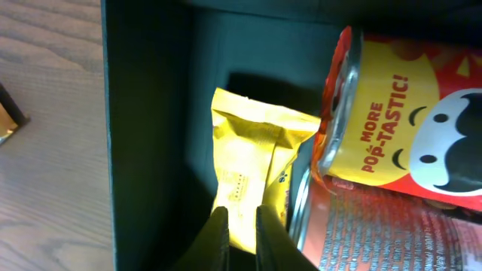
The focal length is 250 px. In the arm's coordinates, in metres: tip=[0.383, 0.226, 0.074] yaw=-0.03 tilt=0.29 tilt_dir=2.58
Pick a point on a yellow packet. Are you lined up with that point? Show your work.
Yellow packet: at (252, 162)
Going straight down, the gripper lands at: (260, 172)
Offset right in the picture ≈ -0.005 m
Offset up in the picture ≈ 0.005 m
Picture right, in the arm's axes = (cos(yaw), sin(yaw)) = (cos(-0.03), sin(-0.03)) = (1.000, -0.030)
Picture up, in the arm's axes = (-sin(yaw), cos(yaw)) = (0.030, 1.000)
Move = offset right × picture right + offset up × picture up = -0.005 × (1.000, -0.030) + 0.005 × (0.030, 1.000) = (-0.005, 0.005) m
New position = tip + move = (0.383, 0.226) + (-0.005, 0.005) = (0.378, 0.231) m
Length of the move = √((-0.005)² + 0.005²) = 0.007 m
Lined up (within 0.02 m)? 0.007 < 0.02, so yes
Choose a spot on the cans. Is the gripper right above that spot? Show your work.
Cans: at (407, 143)
Going straight down, the gripper lands at: (260, 172)
Offset right in the picture ≈ 0.057 m
Offset up in the picture ≈ 0.033 m
Picture right, in the arm's axes = (cos(yaw), sin(yaw)) = (cos(-0.03), sin(-0.03)) = (1.000, -0.030)
Picture up, in the arm's axes = (-sin(yaw), cos(yaw)) = (0.030, 1.000)
Move = offset right × picture right + offset up × picture up = 0.057 × (1.000, -0.030) + 0.033 × (0.030, 1.000) = (0.058, 0.031) m
New position = tip + move = (0.383, 0.226) + (0.058, 0.031) = (0.441, 0.257) m
Length of the move = √(0.058² + 0.031²) = 0.066 m
Lined up (within 0.02 m)? 0.066 ≥ 0.02, so no
